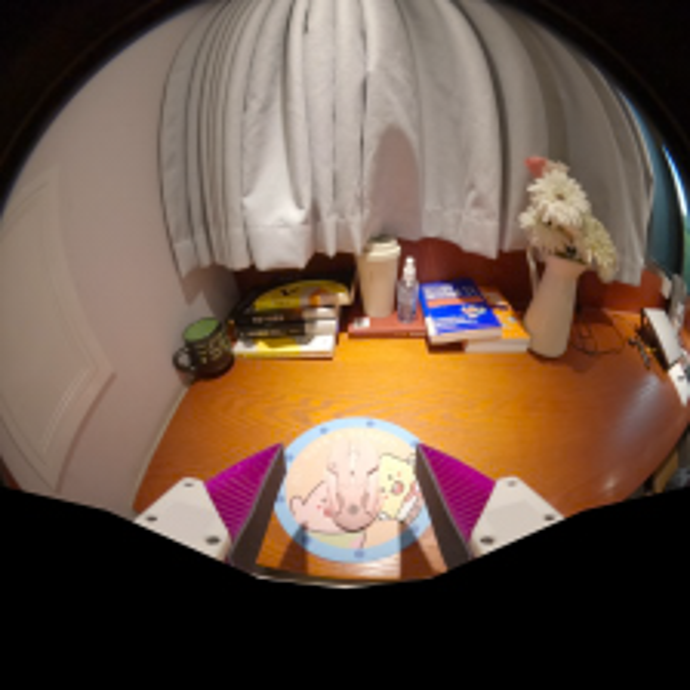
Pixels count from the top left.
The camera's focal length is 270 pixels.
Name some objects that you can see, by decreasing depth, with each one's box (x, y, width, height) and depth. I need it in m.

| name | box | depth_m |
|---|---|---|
| book | [348, 302, 77, 37] | 0.556 |
| book | [253, 277, 101, 34] | 0.549 |
| book | [231, 305, 108, 22] | 0.549 |
| book | [234, 317, 105, 22] | 0.527 |
| book | [234, 333, 102, 24] | 0.520 |
| book | [419, 277, 83, 68] | 0.519 |
| clear spray bottle | [397, 256, 22, 67] | 0.497 |
| white tumbler | [357, 234, 43, 83] | 0.485 |
| book | [465, 286, 65, 65] | 0.458 |
| dark green mug | [172, 317, 62, 62] | 0.455 |
| white vase | [524, 256, 64, 101] | 0.422 |
| white flower | [518, 206, 52, 47] | 0.319 |
| round cartoon placemat | [274, 419, 157, 145] | 0.271 |

